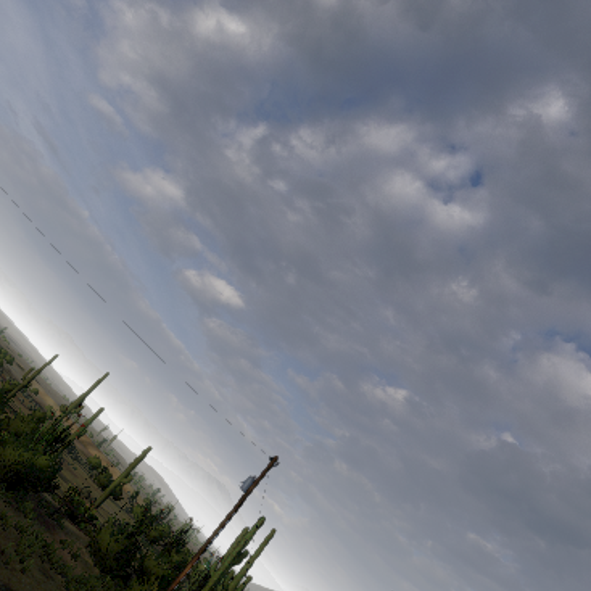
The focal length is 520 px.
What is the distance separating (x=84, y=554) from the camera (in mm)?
22310

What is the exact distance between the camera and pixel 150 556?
25.3 m

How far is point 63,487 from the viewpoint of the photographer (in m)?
39.2

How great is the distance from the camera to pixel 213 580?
3363 cm

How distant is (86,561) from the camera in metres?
21.7

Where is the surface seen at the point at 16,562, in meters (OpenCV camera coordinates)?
(-7.93, 7.46, 15.44)

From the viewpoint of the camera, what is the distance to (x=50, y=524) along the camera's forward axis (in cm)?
2182

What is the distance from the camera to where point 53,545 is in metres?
18.4

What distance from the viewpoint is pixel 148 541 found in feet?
201

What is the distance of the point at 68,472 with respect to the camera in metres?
50.5
